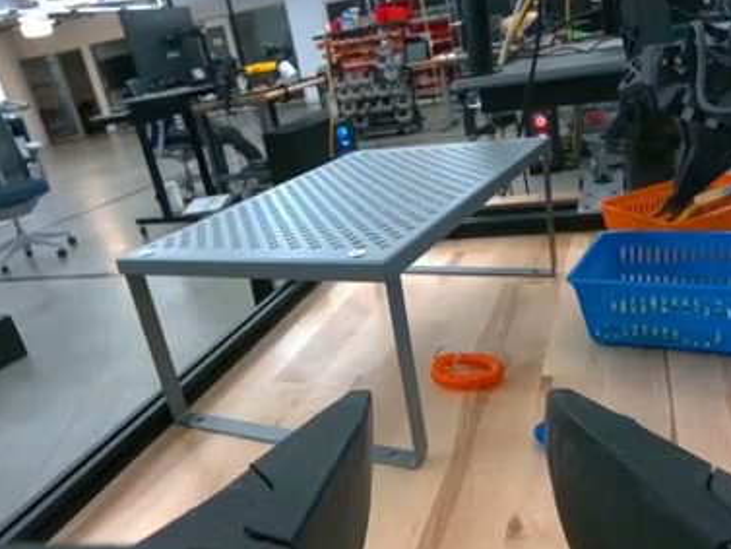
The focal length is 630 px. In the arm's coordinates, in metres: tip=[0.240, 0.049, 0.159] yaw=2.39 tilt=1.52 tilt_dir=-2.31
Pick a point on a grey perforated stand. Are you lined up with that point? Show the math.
Grey perforated stand: at (342, 227)
Where the gripper would land if it went straight down: below the picture
Gap right in the picture ≈ -0.061 m
Gap up in the picture ≈ 0.303 m
Picture right, in the arm's axes = (cos(yaw), sin(yaw)) = (cos(2.39), sin(2.39)) = (-0.731, 0.683)
Picture up, in the arm's axes = (-sin(yaw), cos(yaw)) = (-0.683, -0.731)
Move = gap right · picture right + gap up · picture up = -0.061 · (-0.731, 0.683) + 0.303 · (-0.683, -0.731) = (-0.162, -0.263) m
Target = tip + move = (0.240, 0.049) + (-0.162, -0.263) = (0.078, -0.214) m
Distance to move = √((-0.162)² + (-0.263)²) = 0.309 m
Lined up (within 0.02 m)? 0.309 ≥ 0.02, so no
